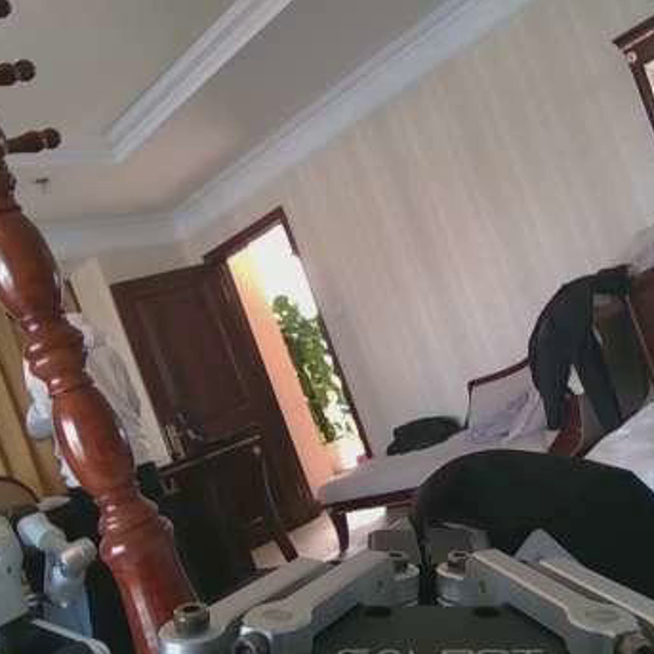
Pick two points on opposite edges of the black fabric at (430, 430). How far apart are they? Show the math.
Physical size ≈ 40.8 cm
Edges: (392, 443), (457, 421)
Size in the image = sqrt((457 - 392)^2 + (443 - 421)^2) = 69 px
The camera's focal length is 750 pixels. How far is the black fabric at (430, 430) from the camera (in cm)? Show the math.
Distance from the camera = focal length * physical size / size in the image = 750 * 40.8 / 69 = 443.5 cm
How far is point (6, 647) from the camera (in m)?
2.380
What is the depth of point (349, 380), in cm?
493.4
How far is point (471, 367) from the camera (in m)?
4.289
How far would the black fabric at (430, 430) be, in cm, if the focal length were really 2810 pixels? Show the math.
Distance from the camera = focal length * physical size / size in the image = 2810 * 40.8 / 69 = 1661.6 cm
